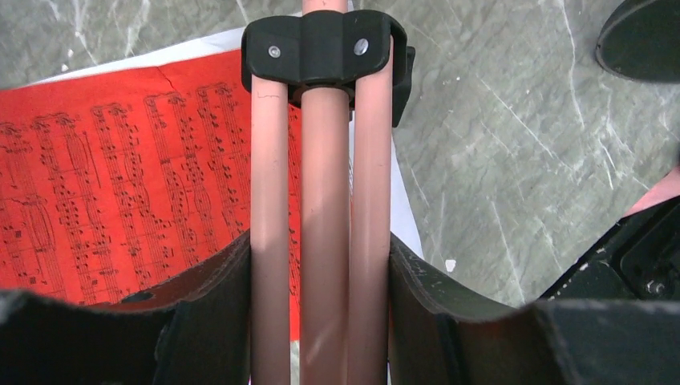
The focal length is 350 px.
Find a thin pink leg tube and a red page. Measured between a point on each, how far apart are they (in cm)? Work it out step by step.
Thin pink leg tube: pixel (270, 333), depth ≈ 11.3 cm
Red page: pixel (126, 140), depth ≈ 23.5 cm
Difference in the image plane ≈ 14.8 cm
Depth difference = 23.5 - 11.3 = 12.2 cm
Distance = √(difference in the image plane² + depth difference²) = √(14.8² + 12.2²) = 19.2 cm
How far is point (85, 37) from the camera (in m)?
0.23
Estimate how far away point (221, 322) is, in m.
0.09
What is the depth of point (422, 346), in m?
0.08
